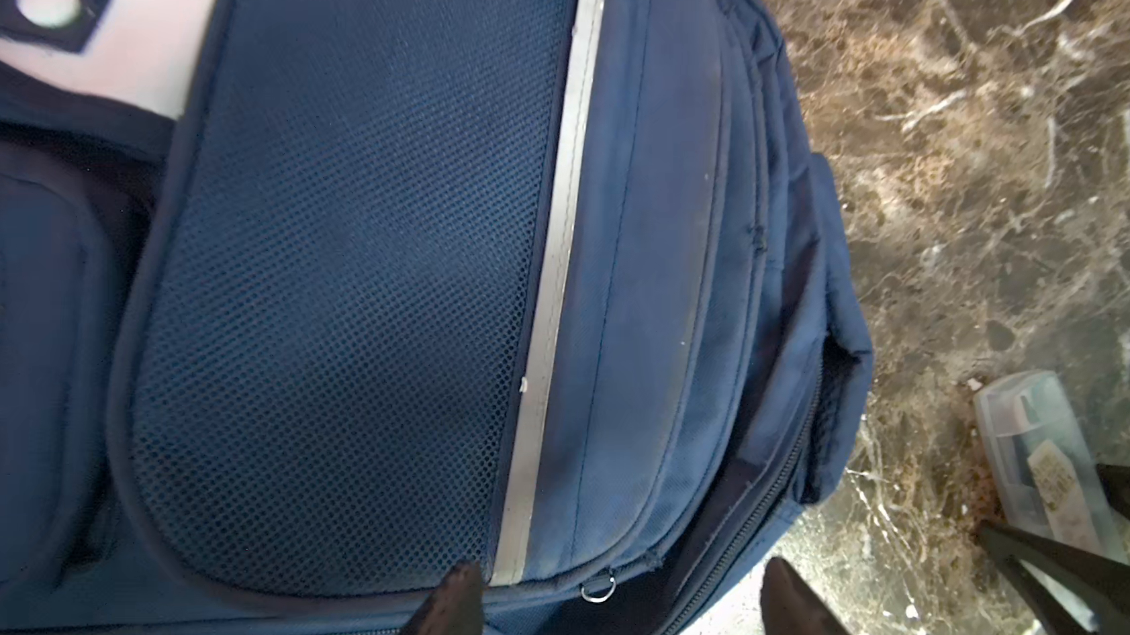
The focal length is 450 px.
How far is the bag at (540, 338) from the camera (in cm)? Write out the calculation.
Real span ≈ 23.9 cm
Opposite edges: (115, 338), (867, 338)
Span in pixels = 867 - 115 = 752 px
Depth = focal length · real span / span in pixels = 450 · 23.9 / 752 = 14.3 cm
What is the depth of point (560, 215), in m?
0.150
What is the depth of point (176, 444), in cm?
11.7
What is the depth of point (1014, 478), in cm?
22.9
